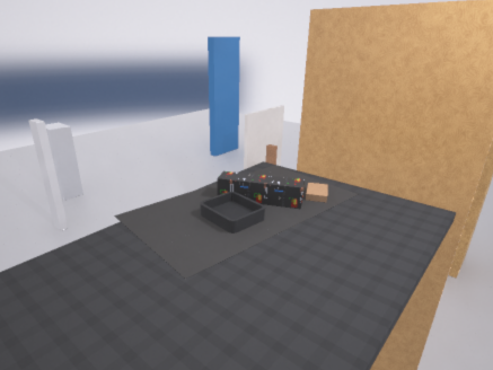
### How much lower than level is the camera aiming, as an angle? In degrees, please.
23

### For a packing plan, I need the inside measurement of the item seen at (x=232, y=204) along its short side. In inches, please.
4

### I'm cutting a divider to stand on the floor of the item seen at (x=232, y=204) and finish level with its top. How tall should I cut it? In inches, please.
1

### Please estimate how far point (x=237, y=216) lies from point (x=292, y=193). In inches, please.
6

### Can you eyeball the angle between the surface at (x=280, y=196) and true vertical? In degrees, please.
0

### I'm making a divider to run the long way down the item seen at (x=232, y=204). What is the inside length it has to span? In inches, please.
4

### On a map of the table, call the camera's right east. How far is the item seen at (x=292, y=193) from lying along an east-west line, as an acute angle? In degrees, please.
13

